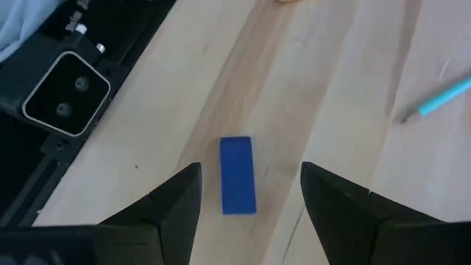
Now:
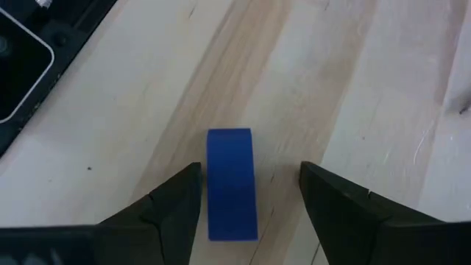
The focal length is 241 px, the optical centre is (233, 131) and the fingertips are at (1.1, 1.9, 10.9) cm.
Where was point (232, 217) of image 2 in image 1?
[238, 197]
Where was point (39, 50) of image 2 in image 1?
[100, 84]
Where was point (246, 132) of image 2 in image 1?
[247, 139]
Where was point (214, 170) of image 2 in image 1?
[226, 165]
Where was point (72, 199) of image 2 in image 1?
[125, 188]
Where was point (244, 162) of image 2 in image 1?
[246, 160]
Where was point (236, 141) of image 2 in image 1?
[240, 146]
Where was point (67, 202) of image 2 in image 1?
[122, 190]
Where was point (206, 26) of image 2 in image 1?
[216, 60]
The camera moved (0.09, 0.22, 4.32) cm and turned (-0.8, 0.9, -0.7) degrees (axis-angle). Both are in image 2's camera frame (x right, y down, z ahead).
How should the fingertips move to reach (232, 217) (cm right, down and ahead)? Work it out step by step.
In image 1: (238, 197)
Lens distortion: small
Without the rotation = (238, 197) rotated by (0.8, -0.9, 0.7) degrees = (233, 193)
Parallax in y = 193 − 217 = -24 px
Pixels from centre = 193 − 131 = 62 px
Depth = (focal length × move down − pixels from centre × move ahead) / parallax = (241 × 0.22 − 62 × 4.32) / (-24) = (53.02 − 267.84) / (-24) = -214.82 / (-24) = 9.0 cm
Right of the camera = (x − centre x) × depth / focal length = (232 − 233) × 9.0 / 241 = 0.0 cm
Down from the camera = (y − centre y) × depth / focal length = (217 − 131) × 9.0 / 241 = 3.2 cm
From the fingertips = (right, down, depth) − fingertips = (0.0, 3.2, 9.0) − (1.1, 1.9, 10.9) = (-1.1, 1.3, -1.9) cm
Would the fingertips close on that exact spot? yes
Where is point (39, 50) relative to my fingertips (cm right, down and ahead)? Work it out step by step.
In image 1: (100, 84)
Lens distortion: small
Without the rotation = (100, 84) rotated by (0.8, -0.9, 0.7) degrees = (95, 78)
Parallax in x = 95 − 39 = 56 px
Pixels from centre = 95 − 233 = -138 px
Depth = (focal length × move right − pixels from centre × move ahead) / parallax = (241 × 0.09 − (-138) × 4.32) / 56 = (21.69 − (-596.16)) / 56 = 617.85 / 56 = 11.0 cm
Right of the camera = (x − centre x) × depth / focal length = (39 − 233) × 11.0 / 241 = -8.9 cm
Down from the camera = (y − centre y) × depth / focal length = (50 − 131) × 11.0 / 241 = -3.7 cm
From the fingertips = (right, down, depth) − fingertips = (-8.9, -3.7, 11.0) − (1.1, 1.9, 10.9) = (-10.0, -5.6, 0.1) cm
Would the fingertips close on that exact spot? no
